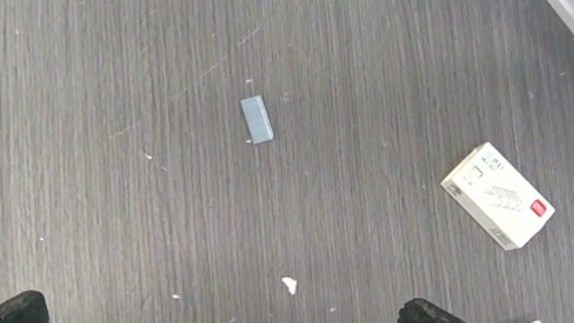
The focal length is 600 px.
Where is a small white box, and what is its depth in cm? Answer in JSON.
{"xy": [486, 184], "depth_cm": 32.7}
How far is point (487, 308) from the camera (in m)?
0.338
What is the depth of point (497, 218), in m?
0.326
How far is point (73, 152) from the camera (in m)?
0.324
